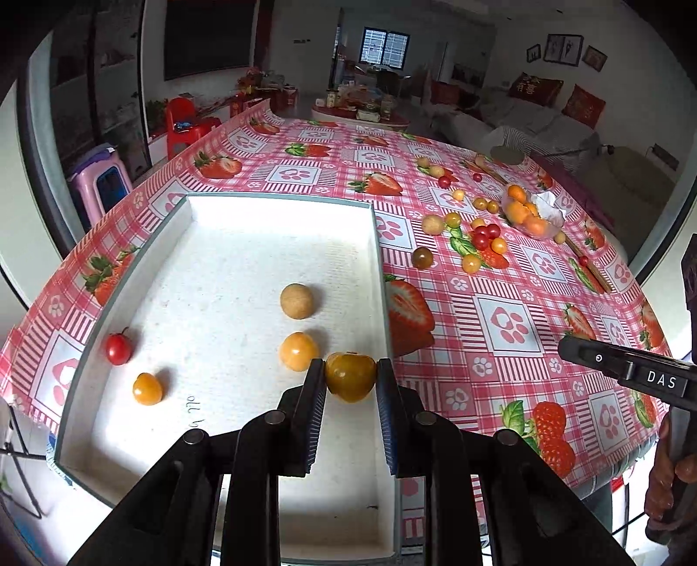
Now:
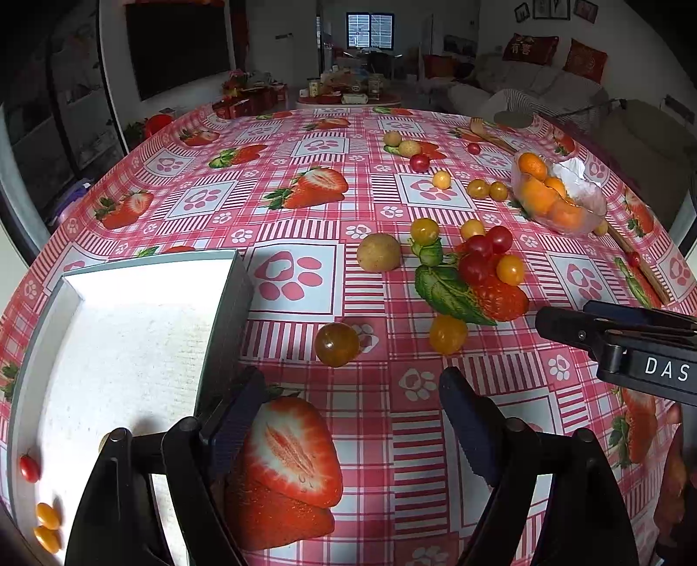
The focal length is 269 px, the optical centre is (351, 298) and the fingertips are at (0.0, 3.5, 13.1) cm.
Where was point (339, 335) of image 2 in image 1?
[426, 252]
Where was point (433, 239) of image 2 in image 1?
[458, 224]
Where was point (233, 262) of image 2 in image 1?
[370, 209]
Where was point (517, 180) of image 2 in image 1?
[505, 202]
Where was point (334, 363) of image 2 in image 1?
[420, 267]
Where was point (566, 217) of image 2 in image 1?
[535, 226]
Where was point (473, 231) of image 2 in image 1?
[478, 224]
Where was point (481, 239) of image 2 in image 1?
[483, 227]
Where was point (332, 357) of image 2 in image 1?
[421, 264]
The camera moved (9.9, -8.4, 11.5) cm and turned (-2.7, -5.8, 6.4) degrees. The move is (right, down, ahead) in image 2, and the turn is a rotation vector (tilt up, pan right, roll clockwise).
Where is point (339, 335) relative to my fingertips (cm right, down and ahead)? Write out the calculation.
Same point in image 1: (426, 252)
Lens distortion: small
With the camera's turn undone = (426, 252) rotated by (2.7, 5.8, -6.4) degrees = (451, 227)
Shift in x = 451 - 339 = 112 px
Pixels from centre = 451 - 351 = 100 px
Depth = (focal length * move right - pixels from centre * move ahead) / shift = (269 * 9.9 - 100 * 11.5) / 112 = (2663.1 - 1150) / 112 = 1513.1 / 112 = 13.5 cm
Right of the camera = (x - centre x) * depth / focal length = (339 - 351) * 13.5 / 269 = -0.6 cm
Down from the camera = (y - centre y) * depth / focal length = (335 - 298) * 13.5 / 269 = 1.9 cm
Offset = (right, down, depth) - fingertips = (-0.6, 1.9, 13.5) - (0.0, 3.5, 13.1) = (-0.6, -1.6, 0.4) cm
Between the fingers? maybe
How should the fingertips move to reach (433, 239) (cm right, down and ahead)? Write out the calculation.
Same point in image 1: (458, 224)
Lens distortion: too large to triangulate
Depth by eye: about 18.6 cm
Right of the camera: about 6.0 cm
Down from the camera: about -4.3 cm
Offset = (right, down, depth) - fingertips = (6.0, -4.3, 18.6) - (0.0, 3.5, 13.1) = (6.0, -7.8, 5.5) cm
Between the fingers? no
